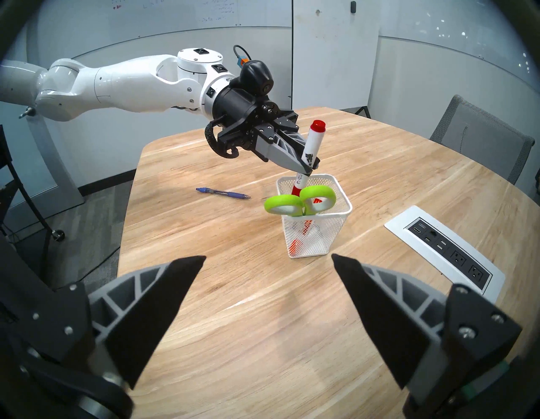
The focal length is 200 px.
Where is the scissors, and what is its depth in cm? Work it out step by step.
Pixel: (299, 201)
Opposite edges: (268, 212), (335, 193)
Apparent span = sqrt((335 - 268)^2 + (212 - 193)^2) = 70 px
True span ≈ 7.5 cm
Depth = focal length * true span / apparent span = 200 * 7.5 / 70 = 21.4 cm
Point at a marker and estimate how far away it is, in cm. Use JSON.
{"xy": [312, 146], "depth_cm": 23.9}
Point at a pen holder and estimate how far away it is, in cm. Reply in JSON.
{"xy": [327, 233], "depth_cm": 29.6}
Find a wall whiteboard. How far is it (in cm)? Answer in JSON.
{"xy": [215, 15], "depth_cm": 149.0}
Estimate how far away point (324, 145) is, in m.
0.684
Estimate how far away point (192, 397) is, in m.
0.193
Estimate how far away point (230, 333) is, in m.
0.253
